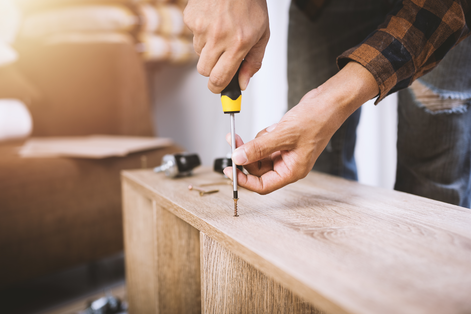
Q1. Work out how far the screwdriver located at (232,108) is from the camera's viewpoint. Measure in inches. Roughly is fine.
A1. 15

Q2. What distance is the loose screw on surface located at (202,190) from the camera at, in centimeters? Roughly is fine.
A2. 47

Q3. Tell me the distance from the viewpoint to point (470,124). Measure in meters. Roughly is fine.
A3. 0.57

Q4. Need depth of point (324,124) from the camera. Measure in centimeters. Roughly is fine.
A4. 37

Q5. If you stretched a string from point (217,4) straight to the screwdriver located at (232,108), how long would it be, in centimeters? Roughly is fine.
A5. 10

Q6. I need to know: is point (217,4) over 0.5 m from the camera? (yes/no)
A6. no

